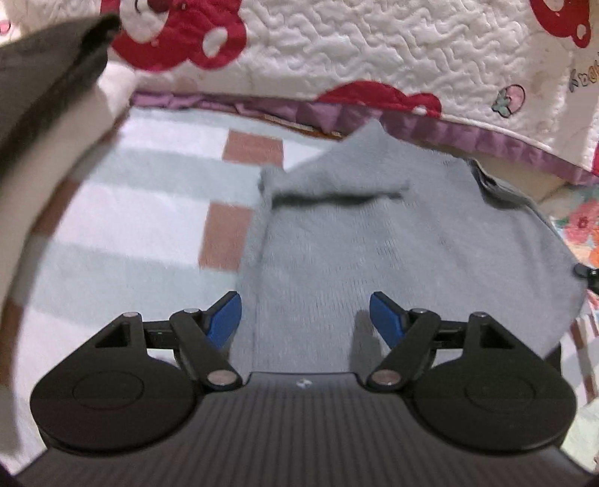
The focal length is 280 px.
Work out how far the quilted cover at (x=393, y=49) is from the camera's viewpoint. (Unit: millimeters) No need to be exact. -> 279 millimeters.
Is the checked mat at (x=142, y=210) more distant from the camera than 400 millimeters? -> No.
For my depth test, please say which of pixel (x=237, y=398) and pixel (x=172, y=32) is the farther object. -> Pixel (x=172, y=32).
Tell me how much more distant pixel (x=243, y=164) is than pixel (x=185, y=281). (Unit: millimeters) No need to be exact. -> 94 millimeters.
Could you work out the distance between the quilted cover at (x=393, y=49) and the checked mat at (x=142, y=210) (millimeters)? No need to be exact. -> 332 millimeters.
